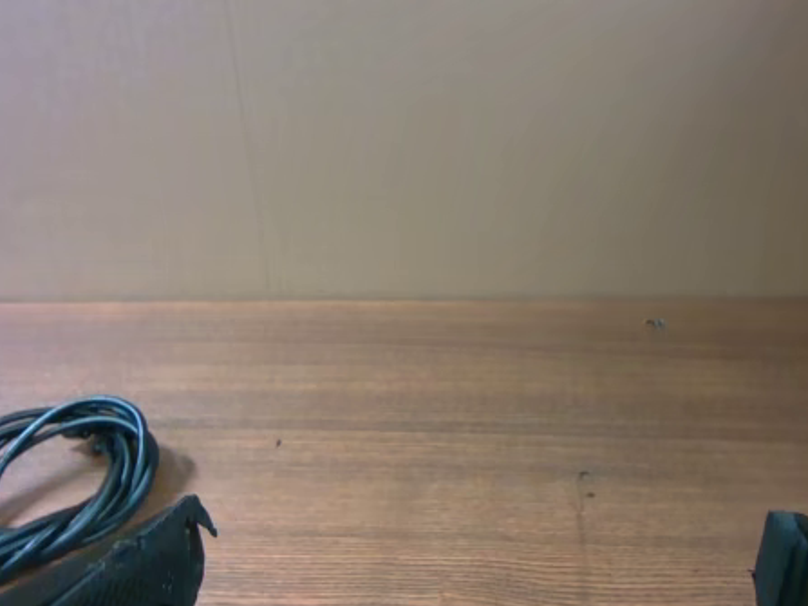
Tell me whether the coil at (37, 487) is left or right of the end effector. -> left
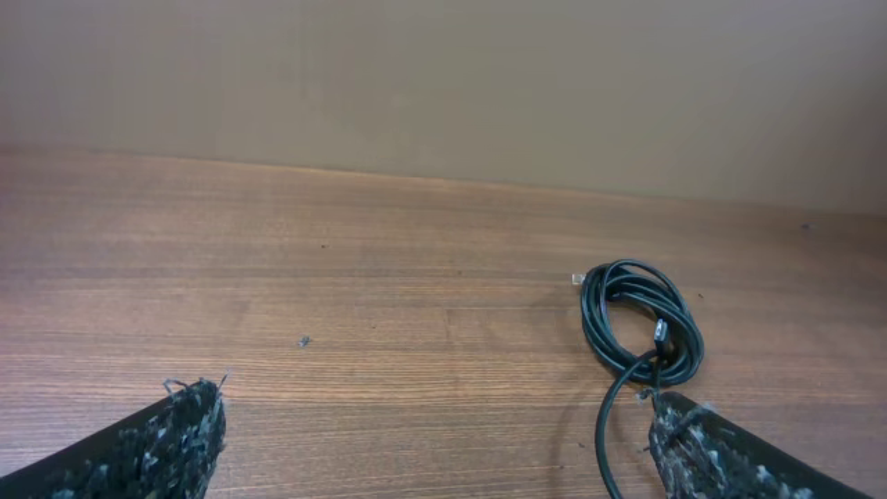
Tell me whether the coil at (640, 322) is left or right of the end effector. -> right
